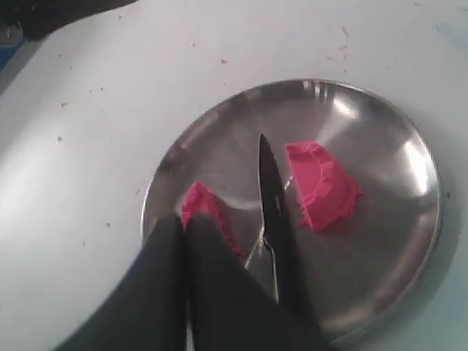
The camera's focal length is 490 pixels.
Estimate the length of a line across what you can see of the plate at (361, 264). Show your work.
Real span ≈ 25.3 cm
Edges: (189, 126), (427, 258)
Apparent span = √((427 - 189)² + (258 - 126)²) = 272 px
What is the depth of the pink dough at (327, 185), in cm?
40.8
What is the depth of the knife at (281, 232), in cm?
40.6
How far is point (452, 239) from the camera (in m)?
0.364
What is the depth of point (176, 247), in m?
0.095
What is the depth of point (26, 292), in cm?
49.9
